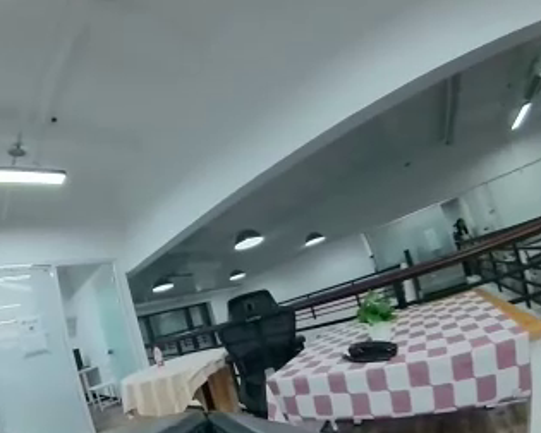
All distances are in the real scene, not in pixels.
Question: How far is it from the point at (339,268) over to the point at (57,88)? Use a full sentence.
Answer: The vector from the point at (339,268) to the point at (57,88) has a length of 6.61 m.

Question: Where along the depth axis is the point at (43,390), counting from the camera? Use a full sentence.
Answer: The point at (43,390) lies at roughly 1.70 m from the camera.

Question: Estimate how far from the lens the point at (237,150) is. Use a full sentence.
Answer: In this image, the depth of the point at (237,150) is roughly 2.56 m.

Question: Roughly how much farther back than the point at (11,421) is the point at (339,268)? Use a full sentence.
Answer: The extra depth of the point at (339,268) over the point at (11,421) is 5.47 m.

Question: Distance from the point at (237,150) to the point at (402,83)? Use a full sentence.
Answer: The point at (237,150) lies at a distance from the point at (402,83) of about 1.49 m.

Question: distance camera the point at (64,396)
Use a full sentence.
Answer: The camera is separated from the point at (64,396) by 1.85 m.

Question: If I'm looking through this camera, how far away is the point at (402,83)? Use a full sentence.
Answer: The image puts the point at (402,83) at a depth of 1.81 m.

